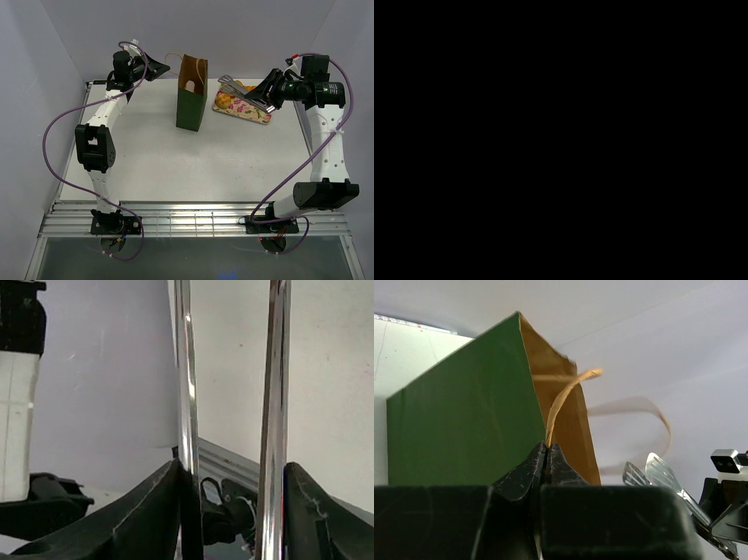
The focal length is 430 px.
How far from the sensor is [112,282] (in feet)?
2.956

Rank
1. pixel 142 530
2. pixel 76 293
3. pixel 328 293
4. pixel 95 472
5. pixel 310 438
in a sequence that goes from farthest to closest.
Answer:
pixel 95 472 > pixel 76 293 > pixel 310 438 > pixel 328 293 > pixel 142 530

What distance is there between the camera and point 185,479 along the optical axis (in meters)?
0.141

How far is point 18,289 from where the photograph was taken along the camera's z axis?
46.8cm

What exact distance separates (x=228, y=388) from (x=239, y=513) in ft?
0.758

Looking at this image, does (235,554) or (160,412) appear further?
(160,412)

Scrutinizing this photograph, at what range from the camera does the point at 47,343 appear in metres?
0.864

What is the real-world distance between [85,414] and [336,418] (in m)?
0.544

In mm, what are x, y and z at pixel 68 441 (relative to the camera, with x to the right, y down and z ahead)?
(-239, 44, 920)

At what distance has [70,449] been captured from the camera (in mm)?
926

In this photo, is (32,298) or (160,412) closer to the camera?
(32,298)

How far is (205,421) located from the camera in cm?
90.8

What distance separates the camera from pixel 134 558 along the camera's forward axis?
88 millimetres

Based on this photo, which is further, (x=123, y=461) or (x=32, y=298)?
(x=123, y=461)

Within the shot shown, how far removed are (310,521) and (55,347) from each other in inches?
33.30

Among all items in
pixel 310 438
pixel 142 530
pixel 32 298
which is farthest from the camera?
pixel 310 438

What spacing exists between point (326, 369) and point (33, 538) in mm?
438

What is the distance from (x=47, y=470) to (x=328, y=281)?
0.656m

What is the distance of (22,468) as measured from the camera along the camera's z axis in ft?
1.767

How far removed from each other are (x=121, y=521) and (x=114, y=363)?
86.5cm

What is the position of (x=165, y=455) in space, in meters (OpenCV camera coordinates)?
(-0.048, 0.084, 1.038)

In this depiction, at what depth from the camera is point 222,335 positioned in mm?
784

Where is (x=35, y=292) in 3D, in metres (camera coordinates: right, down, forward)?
(-0.157, -0.134, 0.477)
